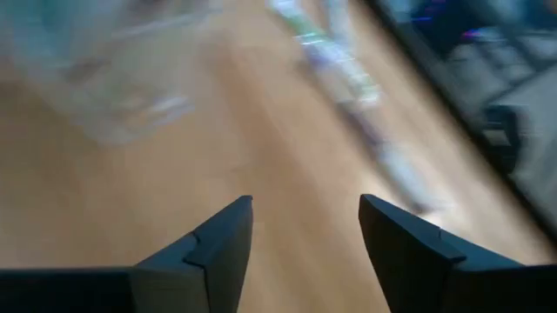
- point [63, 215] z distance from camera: 5.0 in.
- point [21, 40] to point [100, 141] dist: 2.8 in.
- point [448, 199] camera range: 10.6 in.
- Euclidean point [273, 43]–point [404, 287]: 9.0 in.
